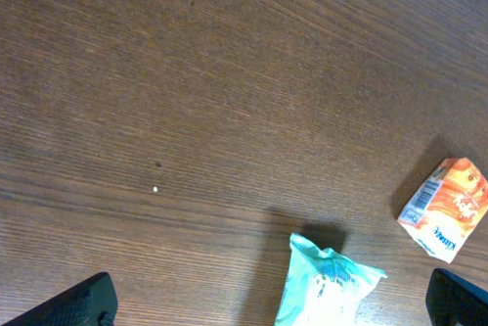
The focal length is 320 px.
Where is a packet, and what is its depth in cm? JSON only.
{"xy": [450, 204], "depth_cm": 25.7}
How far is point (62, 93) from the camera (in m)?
0.19
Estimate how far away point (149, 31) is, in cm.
19.8
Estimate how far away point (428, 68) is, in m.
0.26
